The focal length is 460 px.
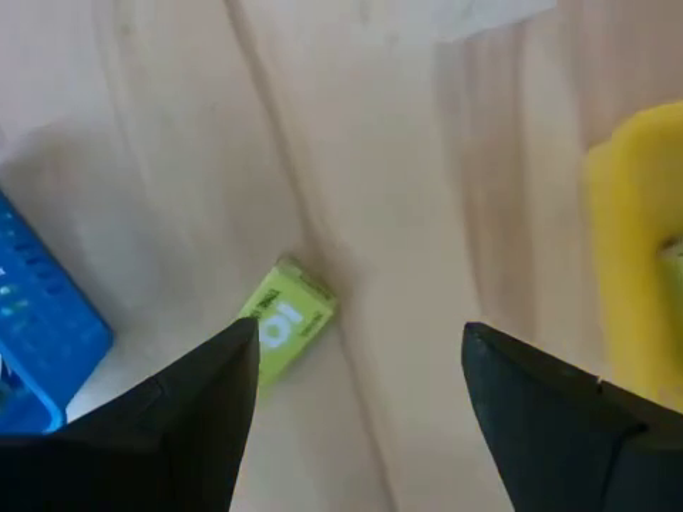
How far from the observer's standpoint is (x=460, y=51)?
0.18m

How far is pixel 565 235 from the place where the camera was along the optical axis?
19.7 centimetres

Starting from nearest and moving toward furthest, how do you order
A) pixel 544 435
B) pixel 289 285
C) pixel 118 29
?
pixel 544 435
pixel 289 285
pixel 118 29

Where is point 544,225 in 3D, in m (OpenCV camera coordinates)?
(0.085, -0.013, 0.197)

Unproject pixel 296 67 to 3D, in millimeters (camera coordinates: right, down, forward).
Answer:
(-19, -79, 192)

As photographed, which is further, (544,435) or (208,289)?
(208,289)

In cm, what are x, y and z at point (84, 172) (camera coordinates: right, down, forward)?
(-12.2, -3.9, 21.2)

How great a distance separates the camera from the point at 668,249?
7.34 inches

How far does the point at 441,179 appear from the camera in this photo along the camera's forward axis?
0.20 meters

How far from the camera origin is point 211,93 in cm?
19.8

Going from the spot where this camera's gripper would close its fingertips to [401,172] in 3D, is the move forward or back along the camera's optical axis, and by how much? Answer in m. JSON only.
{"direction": "forward", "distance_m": 0.089}

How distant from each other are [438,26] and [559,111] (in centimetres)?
5.9

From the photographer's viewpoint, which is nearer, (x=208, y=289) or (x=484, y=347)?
(x=484, y=347)

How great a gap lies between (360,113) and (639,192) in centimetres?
11.5

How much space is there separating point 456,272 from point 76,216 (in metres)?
0.18

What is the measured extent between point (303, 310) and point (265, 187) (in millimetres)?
62

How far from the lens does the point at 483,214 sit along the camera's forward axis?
19.9 cm

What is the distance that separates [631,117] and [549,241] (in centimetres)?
5.6

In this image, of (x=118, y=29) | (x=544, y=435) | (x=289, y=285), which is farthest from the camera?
(x=118, y=29)

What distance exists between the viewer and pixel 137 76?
0.20 meters

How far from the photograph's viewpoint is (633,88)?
18.2cm

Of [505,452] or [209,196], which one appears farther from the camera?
[209,196]

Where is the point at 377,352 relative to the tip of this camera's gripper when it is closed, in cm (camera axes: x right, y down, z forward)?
(1.2, 2.5, 10.7)

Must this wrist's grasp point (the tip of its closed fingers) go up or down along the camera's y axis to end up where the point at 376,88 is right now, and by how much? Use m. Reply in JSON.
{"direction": "up", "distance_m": 0.089}

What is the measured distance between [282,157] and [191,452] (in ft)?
0.50

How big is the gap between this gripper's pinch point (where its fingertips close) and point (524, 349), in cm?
3.6

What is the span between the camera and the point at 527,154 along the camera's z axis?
0.19 metres
